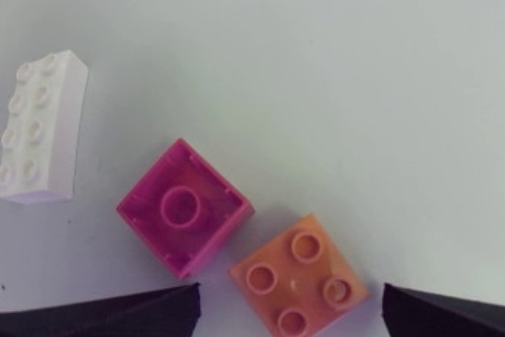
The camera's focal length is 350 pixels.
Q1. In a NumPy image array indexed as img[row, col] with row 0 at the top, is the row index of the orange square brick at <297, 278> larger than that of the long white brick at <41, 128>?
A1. yes

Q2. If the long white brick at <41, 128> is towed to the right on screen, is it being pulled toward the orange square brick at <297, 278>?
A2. yes

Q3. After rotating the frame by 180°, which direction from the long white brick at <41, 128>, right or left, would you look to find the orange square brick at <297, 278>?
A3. left

